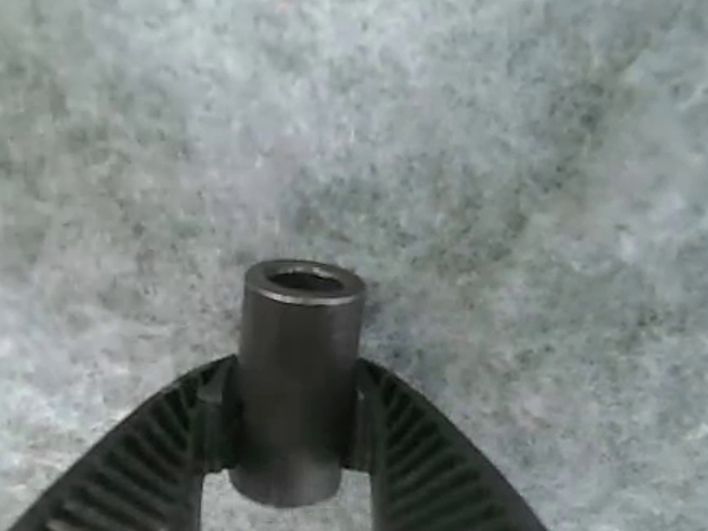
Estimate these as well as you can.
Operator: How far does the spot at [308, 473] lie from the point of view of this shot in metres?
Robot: Seen from the camera, the spot at [308, 473] lies at a depth of 0.115 m.
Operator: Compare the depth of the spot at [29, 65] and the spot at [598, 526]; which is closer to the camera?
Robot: For the spot at [29, 65] versus the spot at [598, 526], closer to the camera is the spot at [29, 65].
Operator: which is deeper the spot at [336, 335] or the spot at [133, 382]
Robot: In terms of distance to the camera, between the spot at [336, 335] and the spot at [133, 382] the larger belongs to the spot at [133, 382].
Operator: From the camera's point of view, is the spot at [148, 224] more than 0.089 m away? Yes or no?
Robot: yes
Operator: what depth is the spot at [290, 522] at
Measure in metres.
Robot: The camera sees the spot at [290, 522] at a depth of 0.138 m.
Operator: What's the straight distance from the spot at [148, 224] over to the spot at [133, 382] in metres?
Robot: Going straight from the spot at [148, 224] to the spot at [133, 382] covers 0.029 m.
